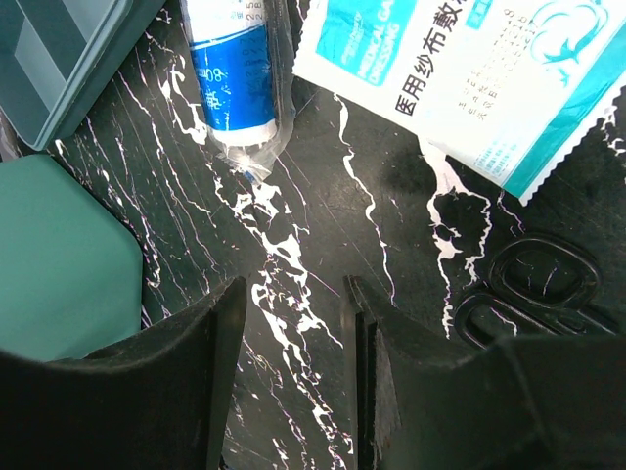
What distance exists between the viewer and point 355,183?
0.169m

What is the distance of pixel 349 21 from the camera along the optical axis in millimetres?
134

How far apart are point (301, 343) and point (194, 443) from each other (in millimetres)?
171

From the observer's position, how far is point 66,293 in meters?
0.274

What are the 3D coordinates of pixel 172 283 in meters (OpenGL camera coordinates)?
(-0.117, -0.037, -0.319)

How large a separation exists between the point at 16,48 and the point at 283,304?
0.279 m

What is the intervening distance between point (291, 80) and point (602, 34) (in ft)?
0.344

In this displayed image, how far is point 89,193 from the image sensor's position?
0.333 meters

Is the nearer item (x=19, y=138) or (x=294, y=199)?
(x=294, y=199)

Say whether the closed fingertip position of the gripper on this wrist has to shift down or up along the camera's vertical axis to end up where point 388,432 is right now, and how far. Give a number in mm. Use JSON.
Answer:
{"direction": "down", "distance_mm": 20}

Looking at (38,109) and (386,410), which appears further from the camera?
(38,109)

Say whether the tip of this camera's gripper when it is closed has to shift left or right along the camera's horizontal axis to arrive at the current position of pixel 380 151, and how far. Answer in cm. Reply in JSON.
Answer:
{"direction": "right", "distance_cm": 3.5}

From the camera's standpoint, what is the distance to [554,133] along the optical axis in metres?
0.115

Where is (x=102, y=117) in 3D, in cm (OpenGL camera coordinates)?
(-14.6, 8.4, -26.4)

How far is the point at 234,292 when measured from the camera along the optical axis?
0.412 ft

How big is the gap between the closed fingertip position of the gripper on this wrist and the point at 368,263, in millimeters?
50

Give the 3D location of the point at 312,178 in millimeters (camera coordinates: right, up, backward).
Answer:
(-1, 28, -181)

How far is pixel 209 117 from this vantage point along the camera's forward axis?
0.159 meters

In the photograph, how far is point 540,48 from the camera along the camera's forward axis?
0.353 feet

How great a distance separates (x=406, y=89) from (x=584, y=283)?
0.090 meters

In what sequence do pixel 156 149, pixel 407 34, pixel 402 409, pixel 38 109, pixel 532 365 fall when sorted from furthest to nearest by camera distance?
pixel 38 109, pixel 156 149, pixel 407 34, pixel 402 409, pixel 532 365

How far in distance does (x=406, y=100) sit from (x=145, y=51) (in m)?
0.154

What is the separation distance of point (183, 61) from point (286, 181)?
81 millimetres

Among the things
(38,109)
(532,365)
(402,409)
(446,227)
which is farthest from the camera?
(38,109)

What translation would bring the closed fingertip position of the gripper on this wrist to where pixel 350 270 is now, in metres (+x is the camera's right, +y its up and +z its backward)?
(0.027, 0.001, -0.045)

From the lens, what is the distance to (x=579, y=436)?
0.029 meters

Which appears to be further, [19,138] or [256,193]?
[19,138]
